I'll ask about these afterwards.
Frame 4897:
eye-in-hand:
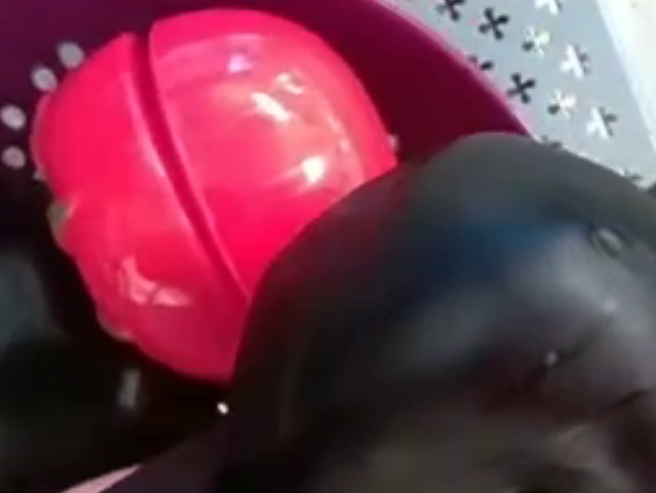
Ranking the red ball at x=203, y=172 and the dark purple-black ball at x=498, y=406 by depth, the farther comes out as the red ball.
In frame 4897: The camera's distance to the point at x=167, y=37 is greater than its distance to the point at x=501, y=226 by 0.037m.
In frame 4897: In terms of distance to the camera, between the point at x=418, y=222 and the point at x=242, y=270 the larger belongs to the point at x=242, y=270.
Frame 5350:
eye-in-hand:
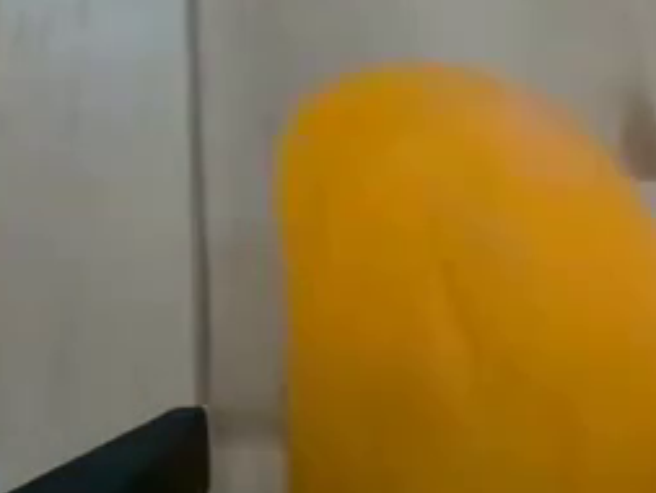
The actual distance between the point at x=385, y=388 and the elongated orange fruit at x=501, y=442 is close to 0.013m.
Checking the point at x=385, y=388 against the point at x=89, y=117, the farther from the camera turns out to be the point at x=89, y=117.
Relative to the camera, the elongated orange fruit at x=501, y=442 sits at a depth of 0.084m.
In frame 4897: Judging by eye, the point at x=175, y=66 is 0.112m from the camera.
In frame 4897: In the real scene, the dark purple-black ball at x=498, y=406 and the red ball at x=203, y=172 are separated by 0.054m, point to point.
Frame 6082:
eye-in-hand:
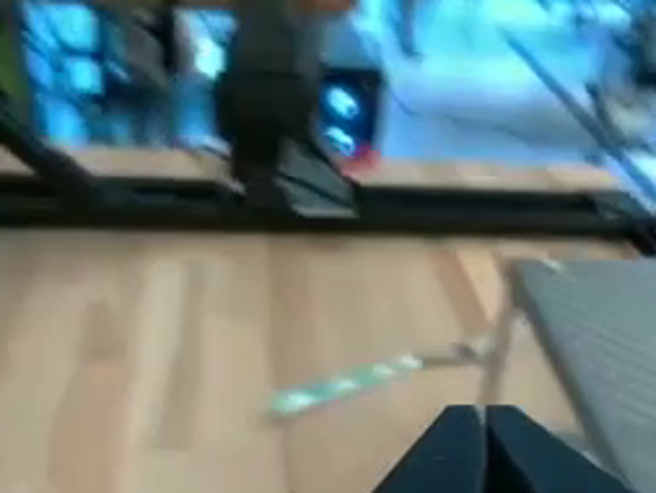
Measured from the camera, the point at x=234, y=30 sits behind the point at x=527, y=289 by 0.278m.
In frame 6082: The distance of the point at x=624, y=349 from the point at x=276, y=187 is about 0.429m.
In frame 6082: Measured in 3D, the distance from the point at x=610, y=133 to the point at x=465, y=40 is 1.083m.
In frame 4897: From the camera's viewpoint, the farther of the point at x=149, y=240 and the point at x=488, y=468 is the point at x=149, y=240.
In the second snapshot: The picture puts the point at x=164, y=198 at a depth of 0.139m.
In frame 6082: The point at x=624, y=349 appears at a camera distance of 0.398m.
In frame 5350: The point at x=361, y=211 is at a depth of 0.096m.
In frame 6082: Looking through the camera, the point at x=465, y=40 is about 4.274m away.
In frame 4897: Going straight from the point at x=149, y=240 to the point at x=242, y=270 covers 0.013m.
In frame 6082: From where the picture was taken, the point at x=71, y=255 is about 0.714m away.
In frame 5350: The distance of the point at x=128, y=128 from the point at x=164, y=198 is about 0.014m.
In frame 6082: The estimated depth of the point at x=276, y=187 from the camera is 0.770m.
